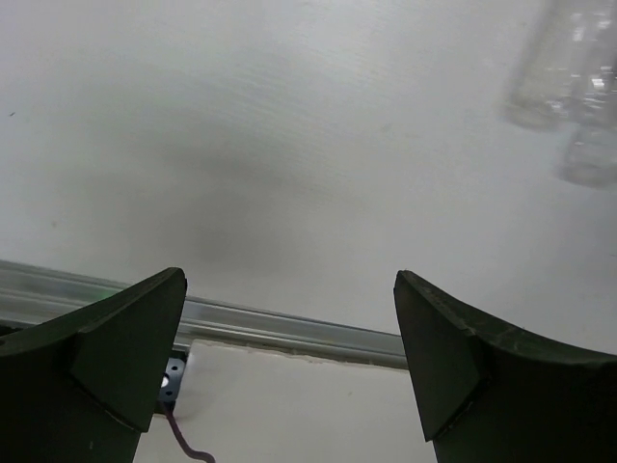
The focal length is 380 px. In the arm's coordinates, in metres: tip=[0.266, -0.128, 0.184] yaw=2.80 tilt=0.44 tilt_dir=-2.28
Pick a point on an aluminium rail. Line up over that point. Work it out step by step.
Aluminium rail: pixel (289, 324)
Where the gripper would land: (261, 156)
Gap right in the picture ≈ 0.020 m
Gap up in the picture ≈ -0.179 m
Picture right, in the arm's axes = (cos(yaw), sin(yaw)) = (cos(2.80), sin(2.80)) = (-0.942, 0.335)
Picture up, in the arm's axes = (-sin(yaw), cos(yaw)) = (-0.335, -0.942)
Move = gap right * picture right + gap up * picture up = 0.020 * (-0.942, 0.335) + (-0.179) * (-0.335, -0.942) = (0.041, 0.175) m
Target = tip + move = (0.266, -0.128) + (0.041, 0.175) = (0.307, 0.047) m
Length of the move = sqrt(0.041^2 + 0.175^2) = 0.180 m
Already lined up (within 0.02 m)? 0.180 >= 0.02, so no
